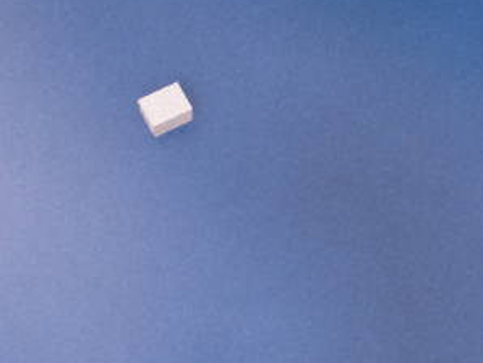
Quick one: depth of the point at x=47, y=216? In centimetres, please.
39.5

How much distance separates the camera from the block at x=165, y=109? In centimetres, please.
40.4

Is the point at x=123, y=180 less than 100 cm away from where the picture was taken? True or false?
True.

What's the distance to the point at x=380, y=313 from the camera position? In centimetres, please.
39.6

distance from the point at x=47, y=216 to the block at x=165, y=109? In centimetres, please.
11.6

